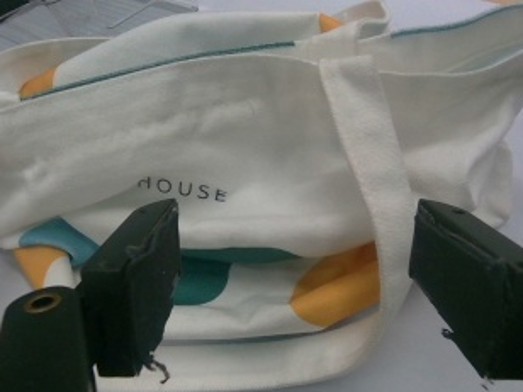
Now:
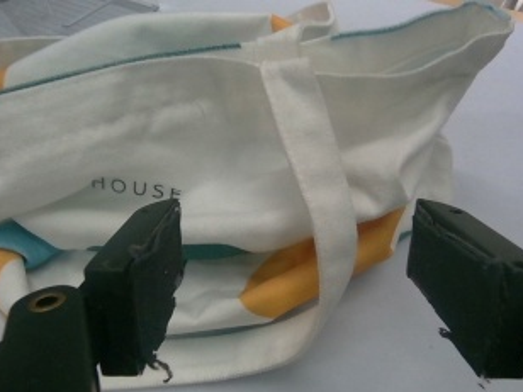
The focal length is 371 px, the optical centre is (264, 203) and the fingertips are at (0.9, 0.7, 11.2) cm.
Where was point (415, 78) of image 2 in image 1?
[482, 76]
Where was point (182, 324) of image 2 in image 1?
[230, 330]
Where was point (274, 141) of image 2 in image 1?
[329, 142]
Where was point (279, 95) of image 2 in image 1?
[339, 94]
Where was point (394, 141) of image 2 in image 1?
[459, 144]
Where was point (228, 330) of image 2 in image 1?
[277, 337]
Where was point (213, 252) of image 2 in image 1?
[262, 255]
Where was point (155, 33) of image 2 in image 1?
[201, 32]
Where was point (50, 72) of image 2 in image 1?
[98, 71]
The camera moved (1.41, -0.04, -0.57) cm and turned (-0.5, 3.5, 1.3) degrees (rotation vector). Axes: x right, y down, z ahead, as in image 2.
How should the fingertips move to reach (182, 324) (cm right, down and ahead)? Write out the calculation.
Same point in image 1: (230, 330)
Lens distortion: small
Without the rotation = (230, 330) rotated by (0.5, -3.5, -1.3) degrees = (210, 328)
Disparity in x = 210 − 182 = 28 px
Pixels from centre = 210 − 264 = -54 px
Depth = (focal length × move right − pixels from centre × move ahead) ÷ disparity = (371 × 1.41 − (-54) × (-0.57)) ÷ 28 = (523.11 − 30.78) ÷ 28 = 492.33 ÷ 28 = 17.6 cm
Right of the camera = (x − centre x) × depth ÷ focal length = (182 − 264) × 17.6 ÷ 371 = -3.9 cm
Down from the camera = (y − centre y) × depth ÷ focal length = (324 − 203) × 17.6 ÷ 371 = 5.7 cm
From the fingertips = (right, down, depth) − fingertips = (-3.9, 5.7, 17.6) − (0.9, 0.7, 11.2) = (-4.8, 5.0, 6.4) cm
Would the fingertips close on that exact spot? no
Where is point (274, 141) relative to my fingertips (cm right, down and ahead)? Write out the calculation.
Same point in image 1: (329, 142)
Lens distortion: small
Without the rotation = (329, 142) rotated by (0.5, -3.5, -1.3) degrees = (305, 138)
Disparity in x = 305 − 274 = 31 px
Pixels from centre = 305 − 264 = 41 px
Depth = (focal length × move right − pixels from centre × move ahead) ÷ disparity = (371 × 1.41 − 41 × (-0.57)) ÷ 31 = (523.11 − (-23.37)) ÷ 31 = 546.48 ÷ 31 = 17.6 cm
Right of the camera = (x − centre x) × depth ÷ focal length = (274 − 264) × 17.6 ÷ 371 = 0.5 cm
Down from the camera = (y − centre y) × depth ÷ focal length = (141 − 203) × 17.6 ÷ 371 = -2.9 cm
From the fingertips = (right, down, depth) − fingertips = (0.5, -2.9, 17.6) − (0.9, 0.7, 11.2) = (-0.4, -3.6, 6.4) cm
Would the fingertips close on that exact spot? no
